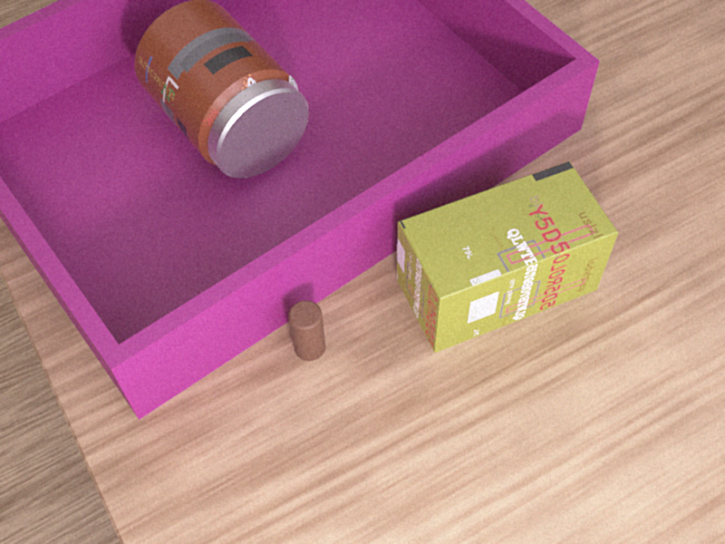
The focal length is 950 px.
[request] How far is the jar near column 221, row 88 from me, looking through this camera? Roughly is fine. Reply in plain English.
[reply] The jar near column 221, row 88 sits about 66 cm away.
[request] what depth is the box near column 503, row 255 at
Roughly is fine. Reply in plain English.
[reply] I'd say 60 cm.
[request] How far from the camera would you say the cylinder near column 307, row 330 is? Roughly is fine. Reply in plain English.
[reply] The camera is 60 cm from the cylinder near column 307, row 330.
[request] Depth of pixel column 190, row 158 from the viewer? Roughly is fine. Reply in plain English.
[reply] Roughly 73 cm from the viewpoint.
